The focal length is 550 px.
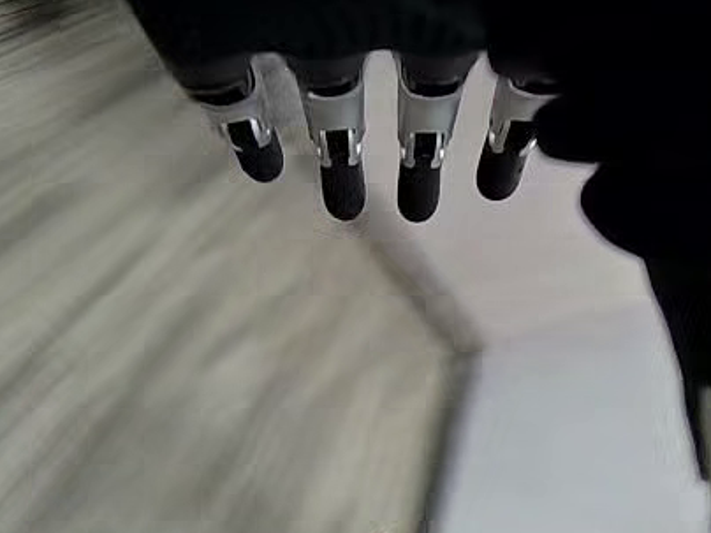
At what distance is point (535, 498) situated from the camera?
2.864ft

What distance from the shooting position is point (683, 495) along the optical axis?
2.501 ft

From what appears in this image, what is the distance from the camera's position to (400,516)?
101.3 centimetres

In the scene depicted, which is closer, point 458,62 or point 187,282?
point 458,62

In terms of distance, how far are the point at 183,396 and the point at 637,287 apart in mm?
924

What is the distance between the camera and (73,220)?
70.3 cm

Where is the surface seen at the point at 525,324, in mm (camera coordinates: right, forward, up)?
(384, 1212, -132)

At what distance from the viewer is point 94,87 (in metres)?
0.772

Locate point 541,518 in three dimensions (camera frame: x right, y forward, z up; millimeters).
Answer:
(298, 845, -403)

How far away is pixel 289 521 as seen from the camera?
849mm

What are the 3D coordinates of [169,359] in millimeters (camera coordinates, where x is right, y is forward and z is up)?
(-253, 760, -129)

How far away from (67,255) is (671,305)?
0.709 metres

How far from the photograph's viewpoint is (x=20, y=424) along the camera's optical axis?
1.992ft

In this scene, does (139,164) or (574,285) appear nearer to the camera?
(139,164)

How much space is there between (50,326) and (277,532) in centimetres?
44.5

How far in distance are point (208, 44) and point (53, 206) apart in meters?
0.709

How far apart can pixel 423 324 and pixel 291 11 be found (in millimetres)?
1240

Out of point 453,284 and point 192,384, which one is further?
point 453,284

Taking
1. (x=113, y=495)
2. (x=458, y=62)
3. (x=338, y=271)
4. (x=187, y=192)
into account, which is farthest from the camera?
(x=338, y=271)

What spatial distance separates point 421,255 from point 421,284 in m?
0.071

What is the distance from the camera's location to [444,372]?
123.1cm

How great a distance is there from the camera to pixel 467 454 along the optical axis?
101.4cm

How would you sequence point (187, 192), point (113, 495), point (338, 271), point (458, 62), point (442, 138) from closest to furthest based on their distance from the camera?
point (458, 62)
point (442, 138)
point (113, 495)
point (187, 192)
point (338, 271)
